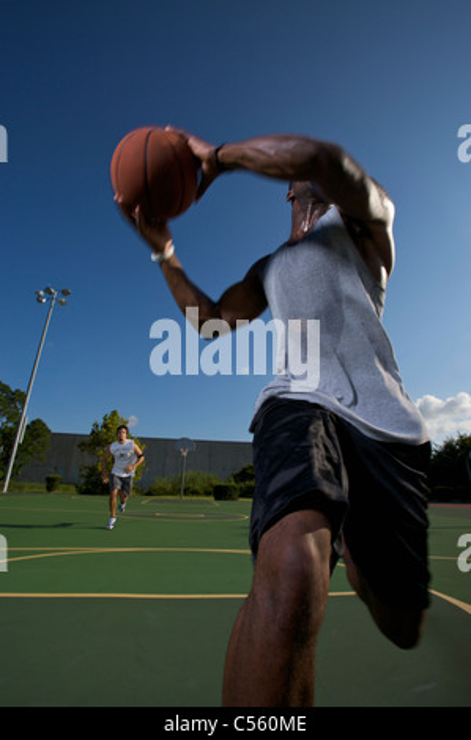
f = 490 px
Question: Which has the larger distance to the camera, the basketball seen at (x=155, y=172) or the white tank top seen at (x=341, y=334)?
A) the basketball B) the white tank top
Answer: A) the basketball

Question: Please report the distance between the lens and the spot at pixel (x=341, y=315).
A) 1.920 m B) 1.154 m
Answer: B) 1.154 m

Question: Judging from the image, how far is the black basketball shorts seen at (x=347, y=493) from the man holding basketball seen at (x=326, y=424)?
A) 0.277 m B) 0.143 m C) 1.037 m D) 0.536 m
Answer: B) 0.143 m

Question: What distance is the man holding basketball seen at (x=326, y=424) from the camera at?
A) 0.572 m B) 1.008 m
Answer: B) 1.008 m

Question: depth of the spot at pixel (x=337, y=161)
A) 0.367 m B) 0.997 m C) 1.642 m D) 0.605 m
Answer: B) 0.997 m

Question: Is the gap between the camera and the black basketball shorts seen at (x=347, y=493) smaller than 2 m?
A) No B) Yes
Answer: B) Yes

